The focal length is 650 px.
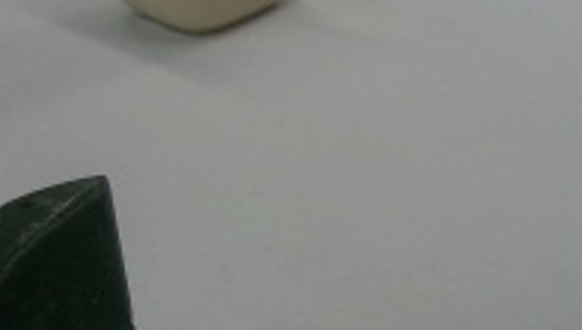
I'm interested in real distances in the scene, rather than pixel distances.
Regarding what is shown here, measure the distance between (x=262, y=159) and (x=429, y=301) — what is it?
0.324ft

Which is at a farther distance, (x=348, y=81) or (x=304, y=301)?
(x=348, y=81)

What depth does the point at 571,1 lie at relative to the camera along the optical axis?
13.90 inches

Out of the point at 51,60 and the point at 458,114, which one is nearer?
the point at 458,114

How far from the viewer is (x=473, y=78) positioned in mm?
293

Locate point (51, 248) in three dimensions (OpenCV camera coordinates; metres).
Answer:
(-0.025, 0.009, 0.075)

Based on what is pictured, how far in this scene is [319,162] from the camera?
9.93 inches

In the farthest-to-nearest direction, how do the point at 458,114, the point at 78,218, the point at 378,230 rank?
the point at 458,114 > the point at 378,230 > the point at 78,218

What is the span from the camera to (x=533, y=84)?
0.923ft

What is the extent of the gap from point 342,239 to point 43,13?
277mm

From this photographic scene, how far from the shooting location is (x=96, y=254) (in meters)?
0.082

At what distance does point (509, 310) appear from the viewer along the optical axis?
0.178 meters

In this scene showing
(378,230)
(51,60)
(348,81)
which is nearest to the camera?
(378,230)

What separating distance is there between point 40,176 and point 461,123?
0.167 metres

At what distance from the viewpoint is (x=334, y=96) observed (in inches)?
11.54

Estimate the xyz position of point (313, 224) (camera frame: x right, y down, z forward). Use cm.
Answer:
(0.8, 2.1, 22.3)

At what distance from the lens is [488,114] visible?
26.6cm

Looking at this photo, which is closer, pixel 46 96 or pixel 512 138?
pixel 512 138

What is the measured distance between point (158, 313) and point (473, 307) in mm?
93

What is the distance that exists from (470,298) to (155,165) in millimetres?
138

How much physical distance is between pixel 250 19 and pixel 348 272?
21.0cm

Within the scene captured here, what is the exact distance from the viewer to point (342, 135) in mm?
266

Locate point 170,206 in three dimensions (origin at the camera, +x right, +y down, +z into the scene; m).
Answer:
(-0.042, 0.015, 0.241)
